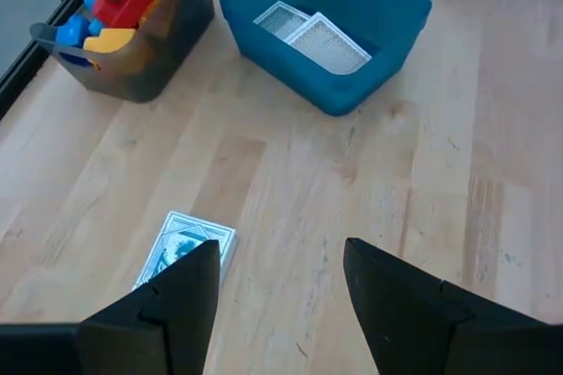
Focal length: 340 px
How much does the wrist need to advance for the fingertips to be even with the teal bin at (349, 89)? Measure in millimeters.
Something like 218 mm.
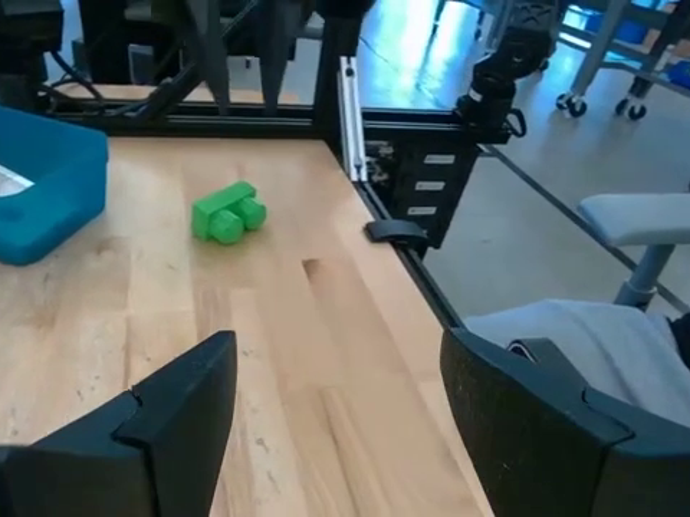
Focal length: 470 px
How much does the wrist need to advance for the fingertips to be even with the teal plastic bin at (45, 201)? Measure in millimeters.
Something like 240 mm.
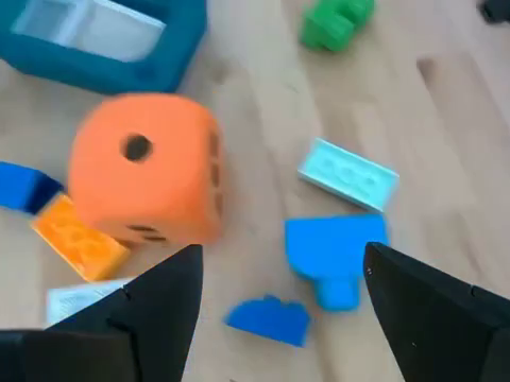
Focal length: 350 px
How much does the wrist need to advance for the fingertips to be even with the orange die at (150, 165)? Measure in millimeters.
Something like 88 mm.
